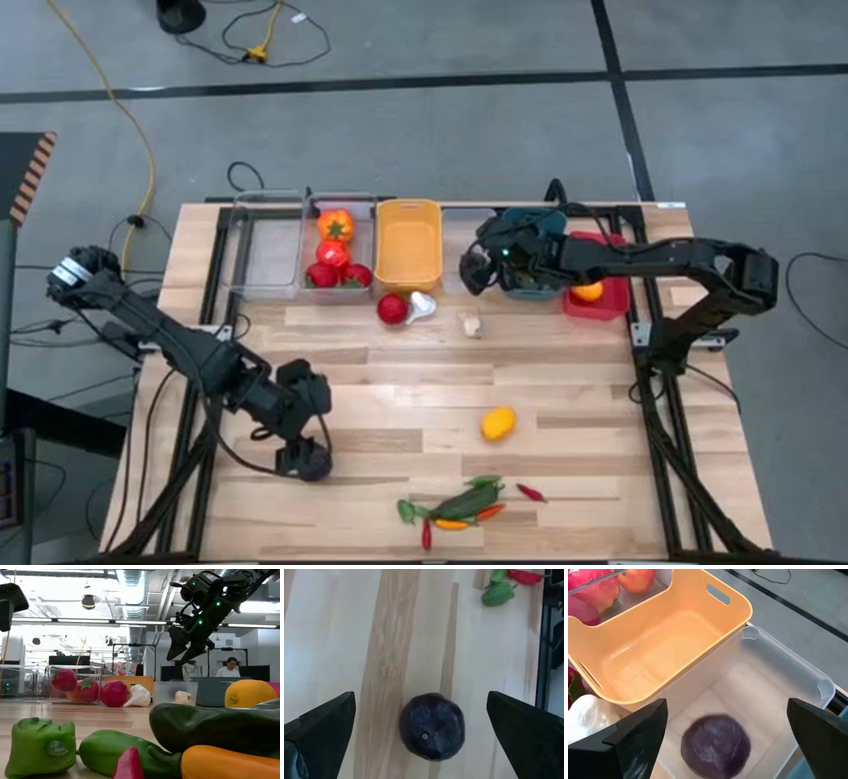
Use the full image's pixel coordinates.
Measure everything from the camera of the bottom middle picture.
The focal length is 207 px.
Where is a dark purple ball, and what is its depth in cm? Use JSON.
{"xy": [431, 726], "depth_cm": 18.9}
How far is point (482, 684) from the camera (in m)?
0.26
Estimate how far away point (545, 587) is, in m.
0.29
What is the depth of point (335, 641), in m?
0.22
